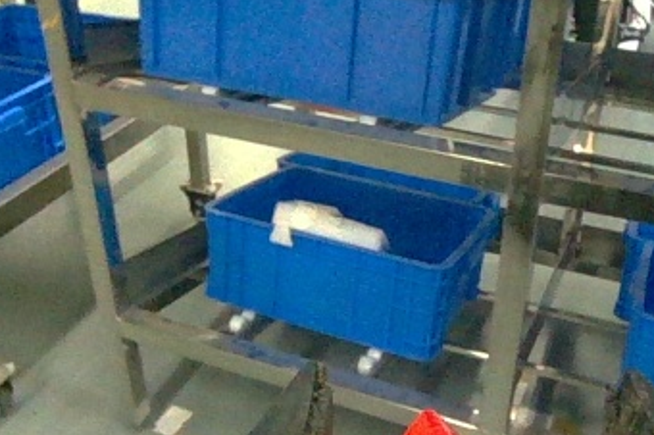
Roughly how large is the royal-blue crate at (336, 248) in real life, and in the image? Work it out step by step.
Actual size ≈ 44.7 cm
Opposite edges: (209, 211), (471, 288)
Size in pixels = √((471 − 209)² + (288 − 211)²) = 273 px
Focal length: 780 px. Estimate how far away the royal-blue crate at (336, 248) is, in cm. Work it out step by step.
Depth = focal length × actual size / size in pixels = 780 × 44.7 / 273 = 127.7 cm
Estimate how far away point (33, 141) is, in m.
1.44
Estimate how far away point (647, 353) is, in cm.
108.4
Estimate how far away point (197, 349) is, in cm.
123.8
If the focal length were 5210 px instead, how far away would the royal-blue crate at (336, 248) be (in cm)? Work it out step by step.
Depth = focal length × actual size / size in pixels = 5210 × 44.7 / 273 = 853.1 cm
